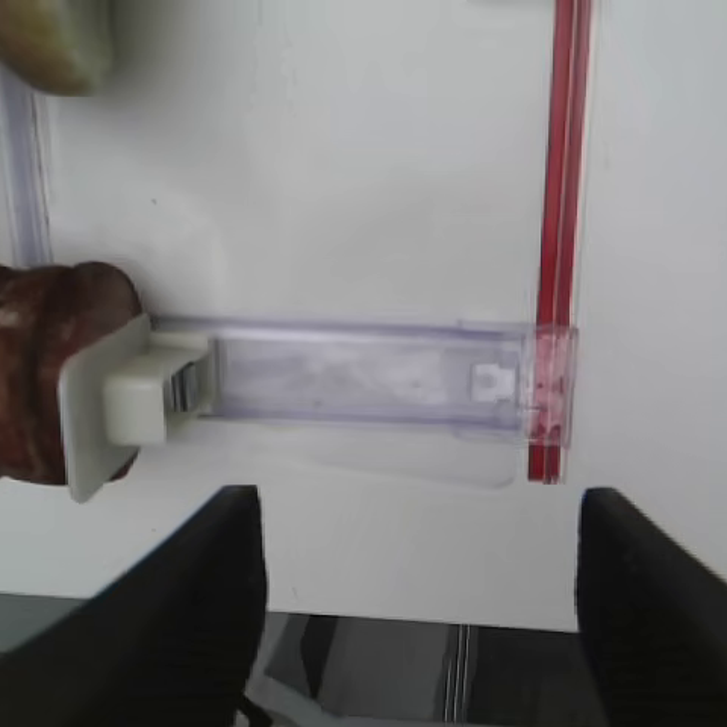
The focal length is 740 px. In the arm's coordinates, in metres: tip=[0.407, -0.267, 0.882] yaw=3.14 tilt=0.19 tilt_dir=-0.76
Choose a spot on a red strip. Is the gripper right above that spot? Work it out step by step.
Red strip: pixel (571, 37)
Going straight down, the gripper lands at: (470, 352)
Gap right in the image ≈ 0.026 m
Gap up in the image ≈ 0.093 m
Image right, in the arm's axes = (cos(yaw), sin(yaw)) = (cos(3.14), sin(3.14)) = (-1.000, 0.002)
Image up, in the arm's axes = (-sin(yaw), cos(yaw)) = (-0.002, -1.000)
Move = gap right × image right + gap up × image up = 0.026 × (-1.000, 0.002) + 0.093 × (-0.002, -1.000) = (-0.026, -0.093) m
Target = tip + move = (0.407, -0.267) + (-0.026, -0.093) = (0.381, -0.360) m
Distance to move = √((-0.026)² + (-0.093)²) = 0.097 m
Lined up (within 0.02 m)? 0.097 ≥ 0.02, so no
